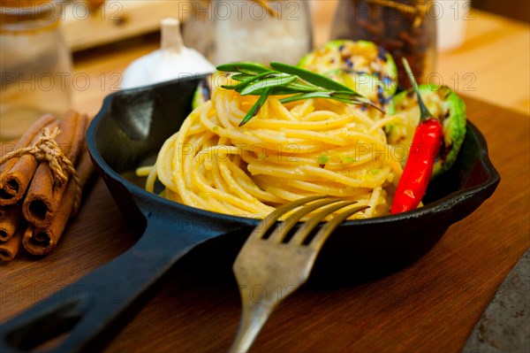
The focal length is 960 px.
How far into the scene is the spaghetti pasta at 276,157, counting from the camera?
The depth is 37.9 centimeters.
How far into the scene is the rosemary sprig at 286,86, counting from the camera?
The depth is 38.2 centimeters.
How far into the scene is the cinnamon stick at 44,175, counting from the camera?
The depth is 38.3 centimeters.
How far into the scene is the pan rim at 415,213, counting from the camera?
The depth is 33.1 centimeters.
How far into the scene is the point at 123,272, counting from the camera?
The depth is 30.2 centimeters.
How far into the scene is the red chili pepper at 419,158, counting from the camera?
The depth is 39.3 centimeters.
